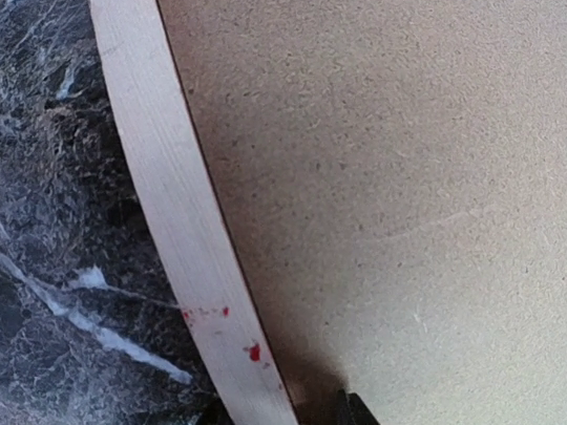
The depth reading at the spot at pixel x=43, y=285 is 8.8 cm.
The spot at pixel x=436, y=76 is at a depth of 8.6 cm.
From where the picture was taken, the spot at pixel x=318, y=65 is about 8.3 cm away.
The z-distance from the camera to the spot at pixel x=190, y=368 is 9.6 cm.
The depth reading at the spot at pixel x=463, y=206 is 9.0 cm.
